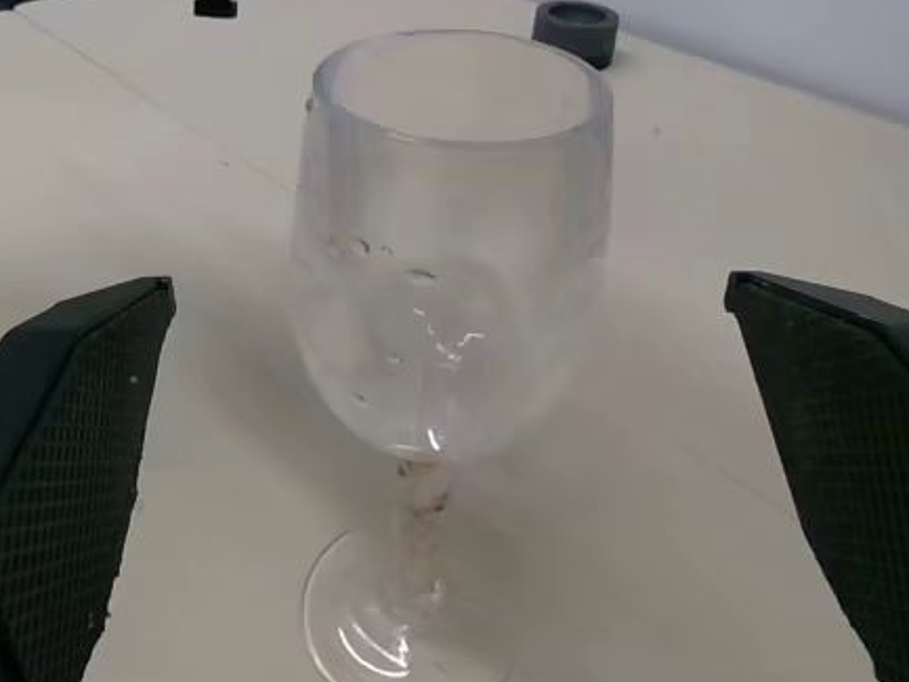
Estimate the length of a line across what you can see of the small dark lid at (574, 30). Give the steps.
Real span ≈ 6.5 cm
Opposite edges: (536, 21), (615, 41)
Apparent span = √((615 - 536)² + (41 - 21)²) = 81 px
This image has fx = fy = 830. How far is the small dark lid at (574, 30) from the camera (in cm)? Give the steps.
Distance = focal length · real span / apparent span = 830 · 6.5 / 81 = 66.6 cm
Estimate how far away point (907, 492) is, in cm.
7.0
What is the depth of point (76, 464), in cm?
7.2
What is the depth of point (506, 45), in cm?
19.0
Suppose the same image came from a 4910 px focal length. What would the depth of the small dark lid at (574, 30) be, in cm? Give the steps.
Distance = focal length · real span / apparent span = 4910 · 6.5 / 81 = 394.0 cm
